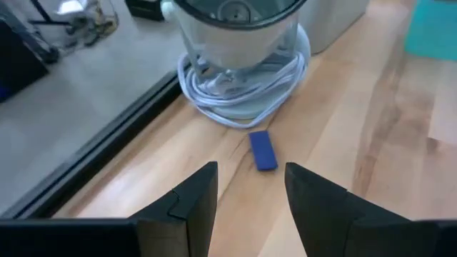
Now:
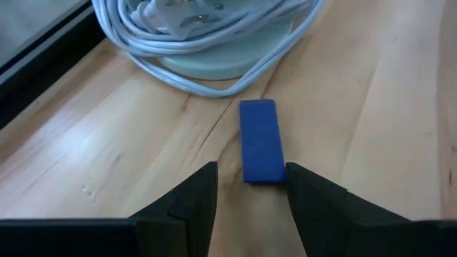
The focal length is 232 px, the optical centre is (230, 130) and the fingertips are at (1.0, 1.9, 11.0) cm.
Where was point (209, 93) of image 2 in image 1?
[238, 126]
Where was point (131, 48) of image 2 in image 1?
[197, 102]
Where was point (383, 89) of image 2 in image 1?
[333, 125]
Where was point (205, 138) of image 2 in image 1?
[235, 149]
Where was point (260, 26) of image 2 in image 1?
[266, 92]
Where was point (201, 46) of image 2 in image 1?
[235, 102]
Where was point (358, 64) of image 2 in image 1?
[322, 112]
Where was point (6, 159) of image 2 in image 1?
[133, 157]
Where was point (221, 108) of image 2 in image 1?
[244, 134]
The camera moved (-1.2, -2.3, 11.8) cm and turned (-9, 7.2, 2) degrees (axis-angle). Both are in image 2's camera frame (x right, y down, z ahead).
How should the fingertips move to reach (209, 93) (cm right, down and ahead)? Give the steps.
Match in image 1: (238, 126)
Lens distortion: small
Without the rotation = (238, 126) rotated by (9, -7.2, -2) degrees = (208, 89)
Parallax in y = 89 - 93 = -4 px, too small to triangulate
Depth by eye ≈ 13.8 cm
Right of the camera = (x - centre x) · depth / focal length = (209 - 230) · 13.8 / 232 = -1.2 cm
Down from the camera = (y - centre y) · depth / focal length = (93 - 130) · 13.8 / 232 = -2.2 cm
Offset = (right, down, depth) - fingertips = (-1.2, -2.2, 13.8) - (1.0, 1.9, 11.0) = (-2.2, -4.1, 2.8) cm
Is that point where the fingertips would close? no
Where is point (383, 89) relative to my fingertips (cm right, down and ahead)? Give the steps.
Match in image 1: (333, 125)
Lens distortion: small
Without the rotation = (333, 125) rotated by (9, -7.2, -2) degrees = (300, 86)
Parallax in x = 300 - 383 = -83 px
Pixels from centre = 300 - 230 = 70 px
Depth = (focal length · move right - pixels from centre · move ahead) / parallax = (232 · (-1.2) - 70 · 11.8) / (-83) = (-278.4 - 826) / (-83) = -1104.4 / (-83) = 13.3 cm
Right of the camera = (x - centre x) · depth / focal length = (383 - 230) · 13.3 / 232 = 8.8 cm
Down from the camera = (y - centre y) · depth / focal length = (89 - 130) · 13.3 / 232 = -2.4 cm
Offset = (right, down, depth) - fingertips = (8.8, -2.4, 13.3) - (1.0, 1.9, 11.0) = (7.8, -4.3, 2.3) cm
Is that point where the fingertips would close? no
